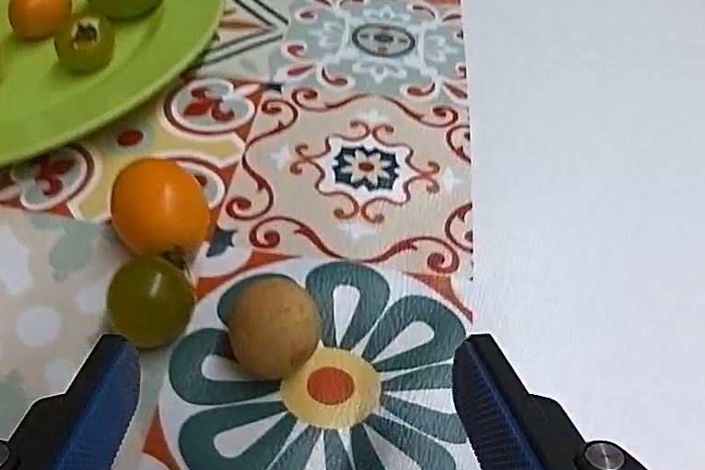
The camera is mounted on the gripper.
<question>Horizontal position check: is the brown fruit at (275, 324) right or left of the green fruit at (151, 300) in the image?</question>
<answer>right</answer>
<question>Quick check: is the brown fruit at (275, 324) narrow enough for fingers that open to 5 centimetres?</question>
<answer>Yes</answer>
